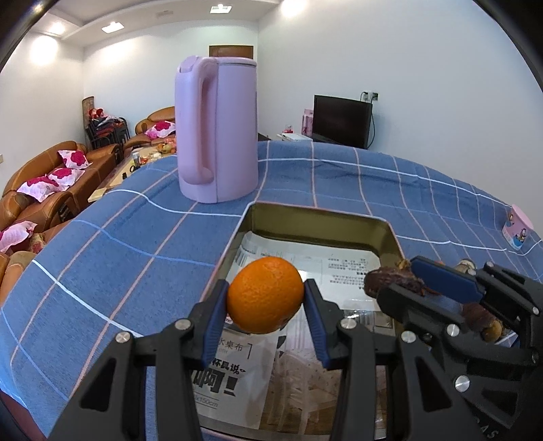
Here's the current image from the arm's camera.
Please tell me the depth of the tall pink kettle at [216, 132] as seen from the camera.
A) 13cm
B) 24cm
B
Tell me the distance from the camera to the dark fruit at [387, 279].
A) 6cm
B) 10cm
B
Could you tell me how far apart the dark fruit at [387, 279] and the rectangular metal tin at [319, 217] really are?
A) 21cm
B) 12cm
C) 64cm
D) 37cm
B
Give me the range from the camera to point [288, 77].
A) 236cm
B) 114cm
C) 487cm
A
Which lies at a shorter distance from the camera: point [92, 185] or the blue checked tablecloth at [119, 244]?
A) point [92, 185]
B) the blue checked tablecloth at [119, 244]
B
